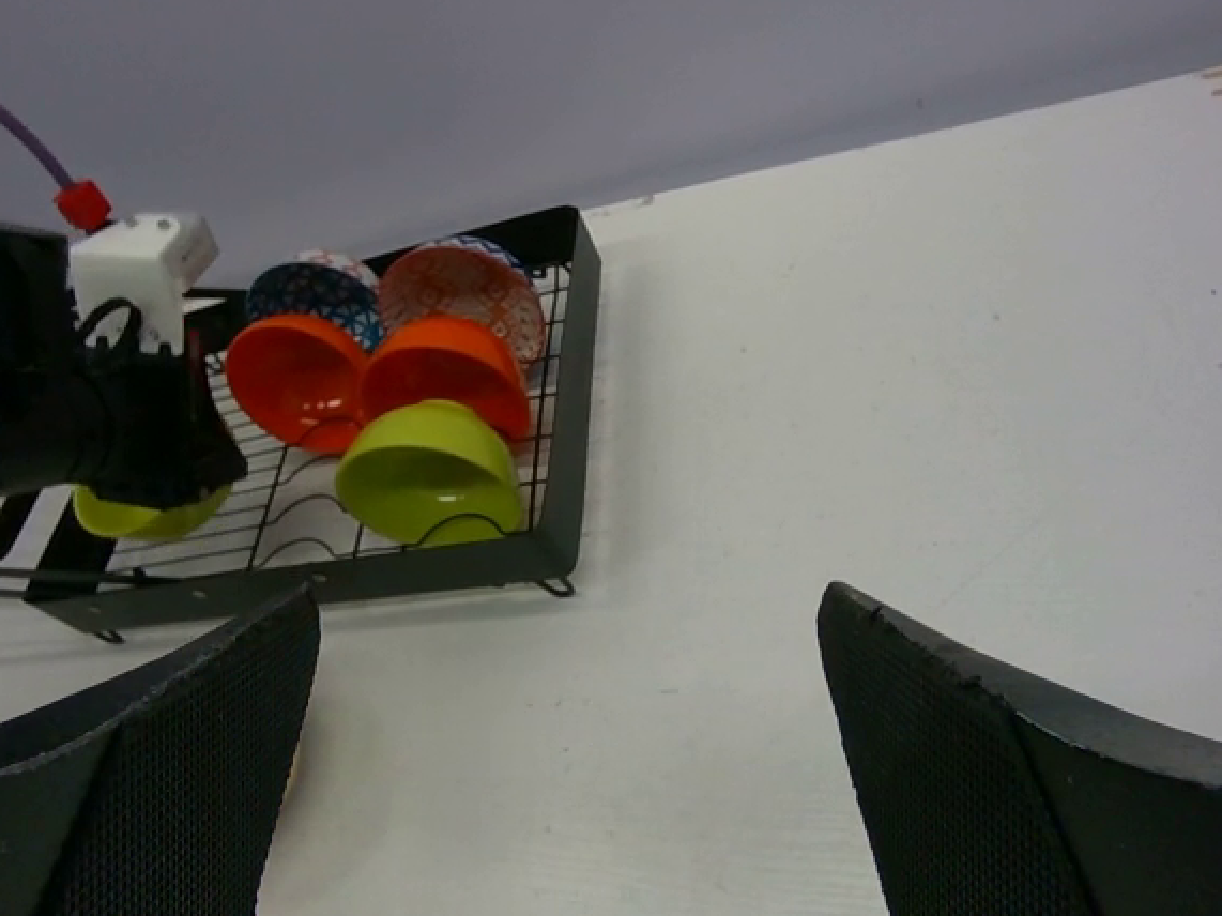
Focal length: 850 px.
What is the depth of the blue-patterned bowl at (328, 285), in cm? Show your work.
Actual size: about 9.4 cm
Edges: (255, 278), (378, 308)
Size in the image = sqrt((378 - 255)^2 + (308 - 278)^2) = 127 px
Distance from the camera = focal length * actual size / size in the image = 850 * 9.4 / 127 = 62.9 cm
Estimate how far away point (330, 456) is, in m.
0.642
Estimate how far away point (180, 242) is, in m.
0.422
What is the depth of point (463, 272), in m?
0.554
